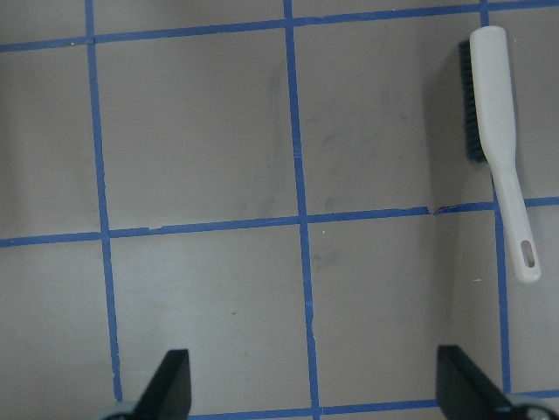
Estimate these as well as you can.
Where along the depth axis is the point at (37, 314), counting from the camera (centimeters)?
50.6 cm
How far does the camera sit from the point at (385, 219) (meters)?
0.498 m
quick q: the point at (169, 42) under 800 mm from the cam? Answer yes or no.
yes
